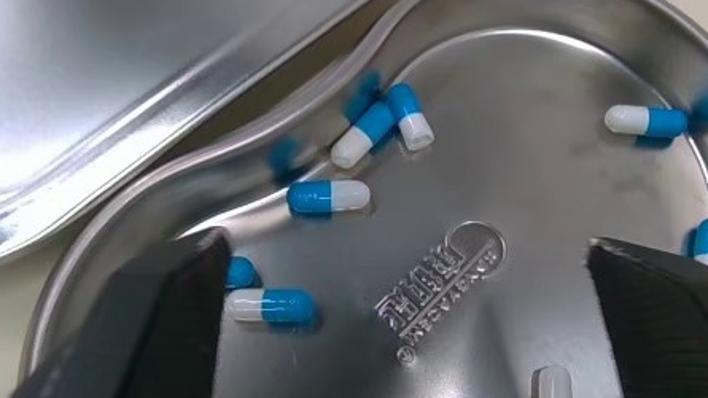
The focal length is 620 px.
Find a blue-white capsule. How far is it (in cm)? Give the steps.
Location: (629, 120)
Edges: (605, 119), (687, 124)
Span in pixels = √((687 − 605)² + (124 − 119)²) = 82 px
Physical span ≈ 2.1 cm
Distance from the camera = focal length × physical span / span in pixels = 620 × 2.1 / 82 = 15.9 cm
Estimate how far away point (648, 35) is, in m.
0.17
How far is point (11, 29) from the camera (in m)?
0.18
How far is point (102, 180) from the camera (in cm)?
13.8
